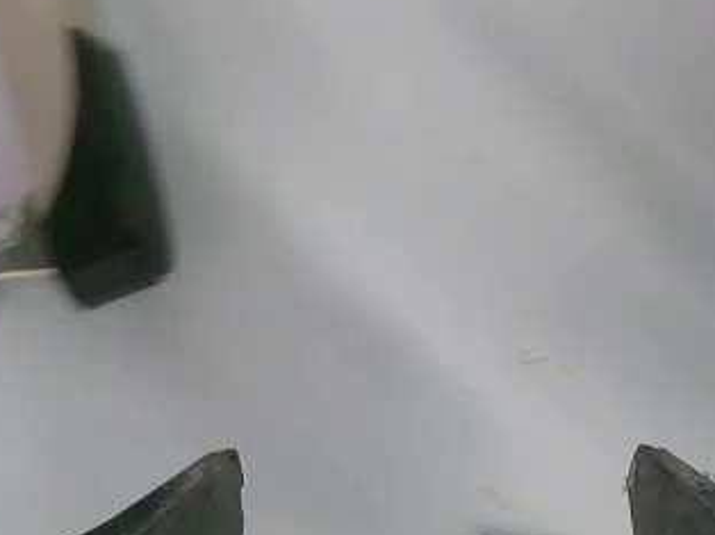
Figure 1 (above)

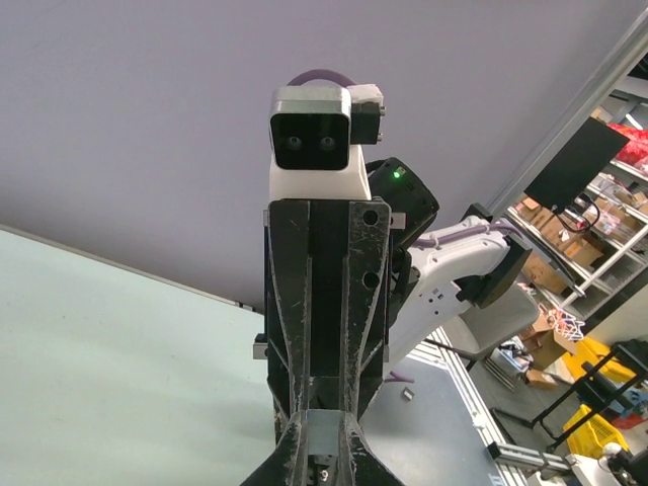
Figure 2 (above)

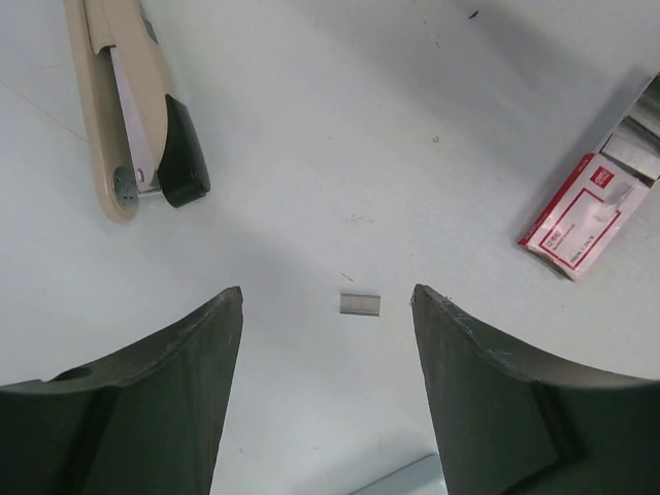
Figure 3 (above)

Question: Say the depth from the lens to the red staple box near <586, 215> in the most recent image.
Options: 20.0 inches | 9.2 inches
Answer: 9.2 inches

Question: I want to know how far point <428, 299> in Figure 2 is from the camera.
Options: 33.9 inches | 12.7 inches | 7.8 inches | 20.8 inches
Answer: 20.8 inches

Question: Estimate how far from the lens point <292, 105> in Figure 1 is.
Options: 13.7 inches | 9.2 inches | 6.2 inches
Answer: 9.2 inches

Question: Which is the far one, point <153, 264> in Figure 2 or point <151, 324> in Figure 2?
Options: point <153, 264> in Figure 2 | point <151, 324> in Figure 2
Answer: point <153, 264> in Figure 2

